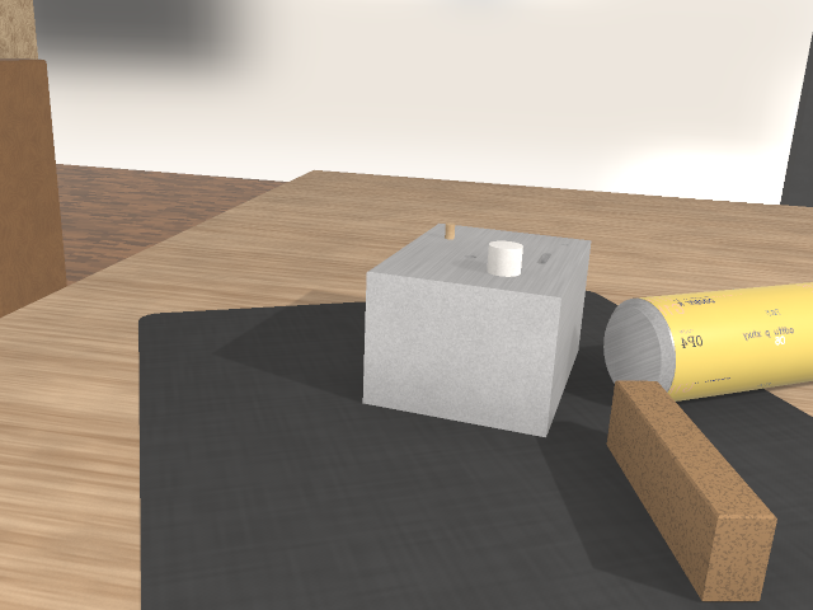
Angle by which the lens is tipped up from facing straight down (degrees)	72
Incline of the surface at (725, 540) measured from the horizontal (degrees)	90
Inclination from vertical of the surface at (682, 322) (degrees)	51
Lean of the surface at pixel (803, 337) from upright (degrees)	20
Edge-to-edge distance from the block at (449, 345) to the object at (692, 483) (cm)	2.6
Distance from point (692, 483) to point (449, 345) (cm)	13.0
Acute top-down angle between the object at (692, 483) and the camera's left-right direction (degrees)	87
